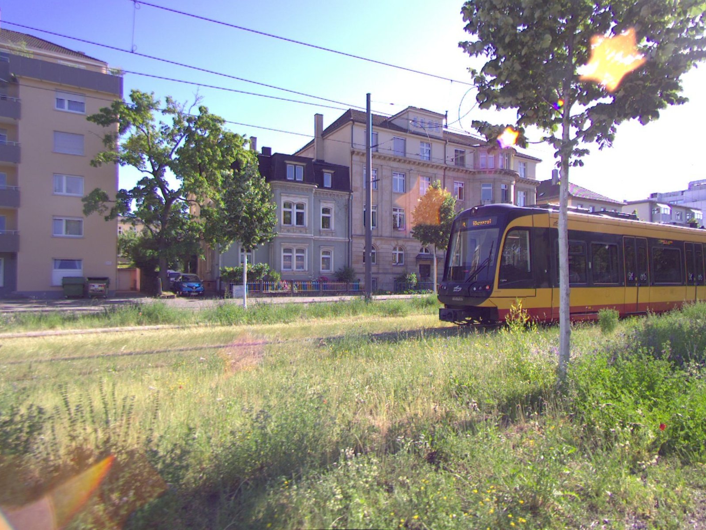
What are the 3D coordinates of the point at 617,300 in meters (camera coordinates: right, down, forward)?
(8.38, 1.08, 13.77)

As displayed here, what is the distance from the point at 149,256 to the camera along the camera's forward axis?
3512 cm

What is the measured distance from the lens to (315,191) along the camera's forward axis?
40806 millimetres

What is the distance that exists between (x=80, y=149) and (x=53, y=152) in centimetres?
160

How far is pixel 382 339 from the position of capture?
9036 millimetres

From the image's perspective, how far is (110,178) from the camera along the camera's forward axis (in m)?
31.0

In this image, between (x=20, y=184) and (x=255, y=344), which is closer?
(x=255, y=344)

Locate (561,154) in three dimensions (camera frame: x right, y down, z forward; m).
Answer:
(2.48, -1.26, 5.18)

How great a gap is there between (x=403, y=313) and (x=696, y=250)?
11.7 m

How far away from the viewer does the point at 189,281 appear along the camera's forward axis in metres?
32.5

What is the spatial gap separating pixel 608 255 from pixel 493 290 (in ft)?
16.8

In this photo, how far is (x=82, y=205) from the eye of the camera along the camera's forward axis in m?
25.7

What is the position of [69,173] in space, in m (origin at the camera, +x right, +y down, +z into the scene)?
(-19.47, -6.05, 29.93)

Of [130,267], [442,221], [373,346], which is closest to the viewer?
[373,346]

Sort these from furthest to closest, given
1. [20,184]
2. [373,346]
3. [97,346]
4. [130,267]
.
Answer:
[130,267], [20,184], [97,346], [373,346]

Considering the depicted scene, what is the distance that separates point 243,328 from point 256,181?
28.2 ft

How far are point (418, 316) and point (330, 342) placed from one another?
3.92m

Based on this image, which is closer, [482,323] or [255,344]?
[255,344]

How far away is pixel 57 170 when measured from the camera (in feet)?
96.8

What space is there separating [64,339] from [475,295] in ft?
30.0

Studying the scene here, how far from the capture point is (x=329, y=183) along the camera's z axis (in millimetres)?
41612

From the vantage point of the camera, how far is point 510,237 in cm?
1120

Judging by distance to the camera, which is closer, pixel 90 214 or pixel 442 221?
pixel 442 221
